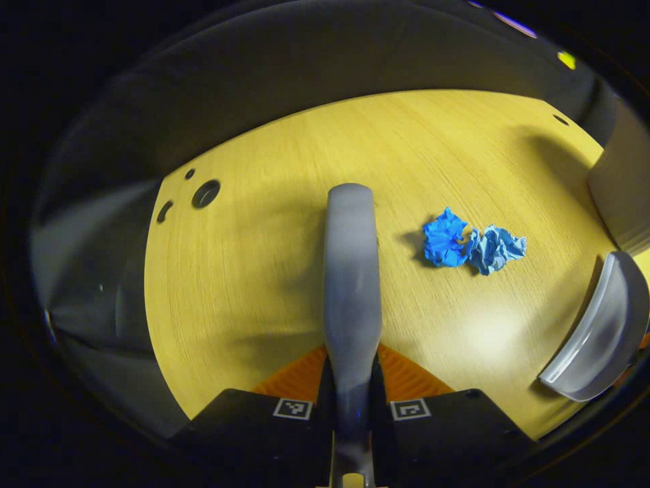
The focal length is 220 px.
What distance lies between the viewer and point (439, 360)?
0.421ft

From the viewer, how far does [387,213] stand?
0.629 ft

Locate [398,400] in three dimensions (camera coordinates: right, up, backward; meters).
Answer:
(0.028, -0.077, -0.066)

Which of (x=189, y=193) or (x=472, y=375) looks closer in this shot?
(x=472, y=375)

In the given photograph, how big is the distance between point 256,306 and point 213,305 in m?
0.054

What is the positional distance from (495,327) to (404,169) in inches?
7.80

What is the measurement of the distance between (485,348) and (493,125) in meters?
0.357

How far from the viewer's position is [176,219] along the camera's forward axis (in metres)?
0.269

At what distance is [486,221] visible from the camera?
163 millimetres

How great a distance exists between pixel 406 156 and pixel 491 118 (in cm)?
22.4

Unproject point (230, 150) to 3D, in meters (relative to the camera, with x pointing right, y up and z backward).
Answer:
(-0.162, 0.175, -0.307)

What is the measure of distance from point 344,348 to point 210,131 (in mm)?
415

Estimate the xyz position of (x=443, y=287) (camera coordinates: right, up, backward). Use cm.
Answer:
(9.4, -4.0, -15.3)

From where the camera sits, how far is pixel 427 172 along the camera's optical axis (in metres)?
0.200

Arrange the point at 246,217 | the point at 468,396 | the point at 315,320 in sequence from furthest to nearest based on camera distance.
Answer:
the point at 246,217 → the point at 315,320 → the point at 468,396

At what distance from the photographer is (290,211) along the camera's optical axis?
21.8cm

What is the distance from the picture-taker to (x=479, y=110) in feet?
0.769

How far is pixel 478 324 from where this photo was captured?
132 mm

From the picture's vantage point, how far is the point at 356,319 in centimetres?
11.0

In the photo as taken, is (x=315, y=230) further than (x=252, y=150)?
No

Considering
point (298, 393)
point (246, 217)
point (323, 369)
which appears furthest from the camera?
point (246, 217)

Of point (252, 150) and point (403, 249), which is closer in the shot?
point (403, 249)

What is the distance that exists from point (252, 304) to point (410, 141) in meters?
0.268
